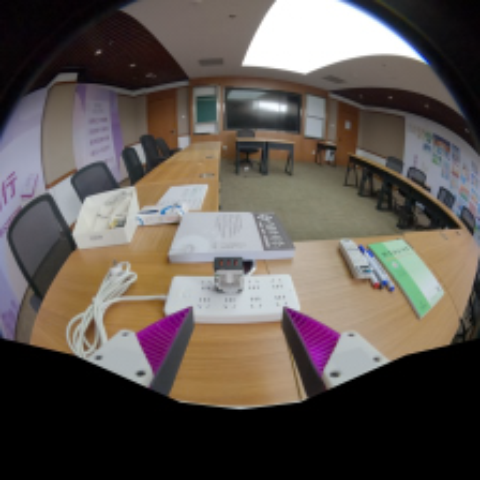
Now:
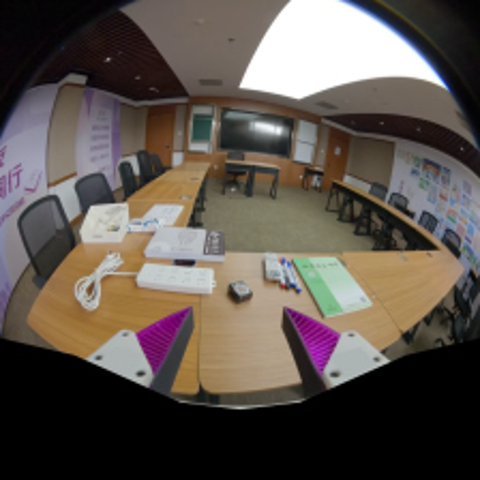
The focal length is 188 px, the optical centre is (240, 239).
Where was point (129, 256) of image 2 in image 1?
[145, 263]
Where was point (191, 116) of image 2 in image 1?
[194, 99]
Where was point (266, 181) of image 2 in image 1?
[281, 157]
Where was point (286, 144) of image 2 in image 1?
[295, 120]
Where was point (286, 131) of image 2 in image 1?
[294, 107]
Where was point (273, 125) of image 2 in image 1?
[280, 101]
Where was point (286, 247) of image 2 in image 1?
[314, 226]
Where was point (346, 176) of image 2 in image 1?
[358, 151]
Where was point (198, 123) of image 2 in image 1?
[202, 104]
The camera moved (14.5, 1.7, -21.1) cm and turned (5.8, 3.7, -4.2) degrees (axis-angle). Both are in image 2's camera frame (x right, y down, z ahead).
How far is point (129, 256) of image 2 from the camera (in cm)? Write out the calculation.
In image 1: (145, 263)
Lens distortion: too large to triangulate
Depth ≈ 58.5 cm
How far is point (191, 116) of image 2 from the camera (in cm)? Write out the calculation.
In image 1: (194, 99)
Lens distortion: too large to triangulate
Depth ≈ 453.7 cm
